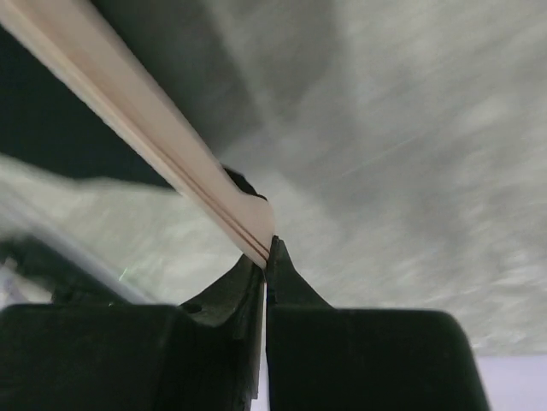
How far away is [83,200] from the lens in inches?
9.33

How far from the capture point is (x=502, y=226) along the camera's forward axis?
0.720 feet

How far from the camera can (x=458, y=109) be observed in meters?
0.159

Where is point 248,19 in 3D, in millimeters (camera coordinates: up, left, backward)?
(75, 13, -137)

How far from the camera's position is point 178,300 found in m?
0.351

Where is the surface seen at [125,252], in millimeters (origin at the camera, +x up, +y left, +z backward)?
(-41, 132, -285)

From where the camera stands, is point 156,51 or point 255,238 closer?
point 255,238

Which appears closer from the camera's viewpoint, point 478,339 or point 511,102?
point 511,102

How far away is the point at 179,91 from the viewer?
16.4 cm

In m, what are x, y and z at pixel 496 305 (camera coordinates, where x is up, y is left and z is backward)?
(-0.092, -0.196, -0.302)

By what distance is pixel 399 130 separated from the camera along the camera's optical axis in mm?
171

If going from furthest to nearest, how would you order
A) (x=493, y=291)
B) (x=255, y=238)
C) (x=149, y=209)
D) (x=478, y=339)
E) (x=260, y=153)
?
(x=478, y=339) > (x=493, y=291) > (x=149, y=209) > (x=260, y=153) > (x=255, y=238)

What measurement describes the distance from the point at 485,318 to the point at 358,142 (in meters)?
0.257

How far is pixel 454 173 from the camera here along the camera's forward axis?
189 mm

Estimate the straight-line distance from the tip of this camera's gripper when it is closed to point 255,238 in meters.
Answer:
0.029

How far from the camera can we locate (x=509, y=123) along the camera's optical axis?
16.2 cm

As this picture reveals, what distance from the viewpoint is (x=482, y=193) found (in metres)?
0.199

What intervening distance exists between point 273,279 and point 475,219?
0.177 meters

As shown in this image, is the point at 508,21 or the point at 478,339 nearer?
the point at 508,21

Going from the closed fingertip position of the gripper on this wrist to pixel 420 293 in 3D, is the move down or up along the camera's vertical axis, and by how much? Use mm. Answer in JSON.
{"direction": "down", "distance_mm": 61}

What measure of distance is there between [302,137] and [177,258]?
166 millimetres

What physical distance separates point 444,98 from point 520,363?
1.367 feet

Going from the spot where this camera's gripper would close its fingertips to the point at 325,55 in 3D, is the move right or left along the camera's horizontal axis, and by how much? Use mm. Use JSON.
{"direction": "right", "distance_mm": 25}

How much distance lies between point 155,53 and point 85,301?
24.0 cm

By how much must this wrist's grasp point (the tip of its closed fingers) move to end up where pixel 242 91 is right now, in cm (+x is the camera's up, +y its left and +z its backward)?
(7.3, 1.3, -1.2)

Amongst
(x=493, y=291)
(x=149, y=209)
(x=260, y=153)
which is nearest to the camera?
(x=260, y=153)

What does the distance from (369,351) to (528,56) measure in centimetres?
16.1
